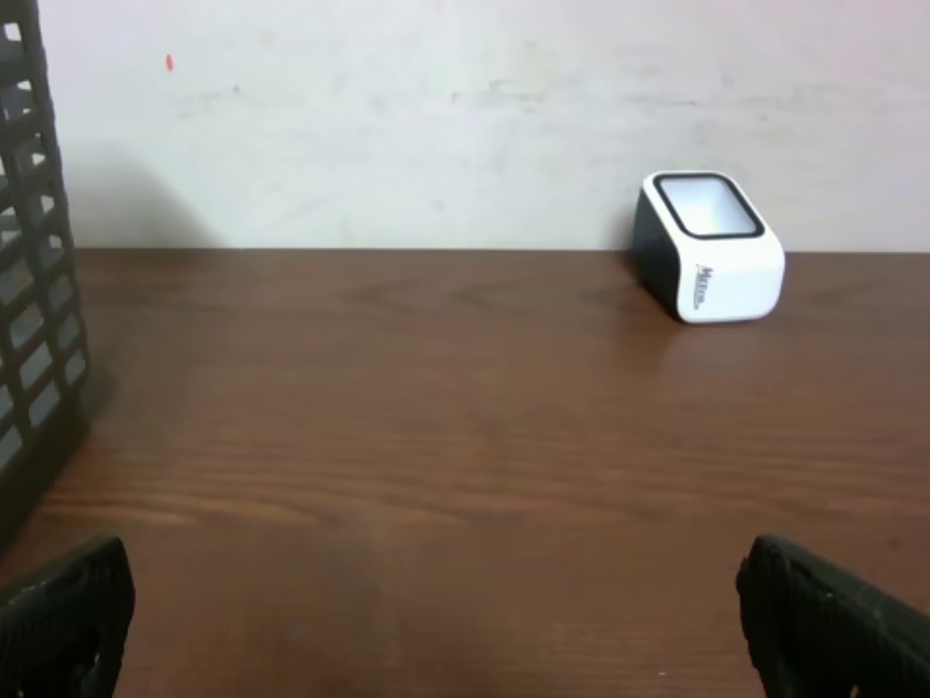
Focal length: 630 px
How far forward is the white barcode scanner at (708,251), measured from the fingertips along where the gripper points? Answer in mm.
389
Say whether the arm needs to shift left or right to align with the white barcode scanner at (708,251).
right
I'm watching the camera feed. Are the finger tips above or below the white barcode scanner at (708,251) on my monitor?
below
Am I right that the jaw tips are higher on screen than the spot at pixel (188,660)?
yes
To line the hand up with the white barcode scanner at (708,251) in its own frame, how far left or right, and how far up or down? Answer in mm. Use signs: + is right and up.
(209, -69)
